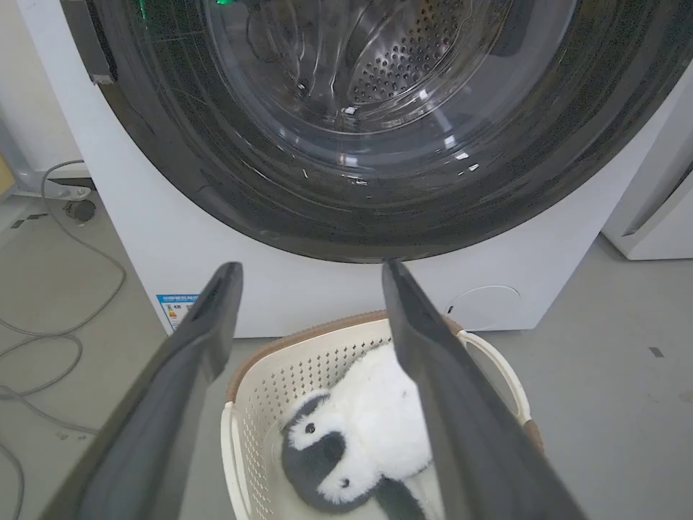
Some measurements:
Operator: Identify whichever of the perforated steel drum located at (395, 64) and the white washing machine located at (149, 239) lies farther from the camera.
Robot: The white washing machine
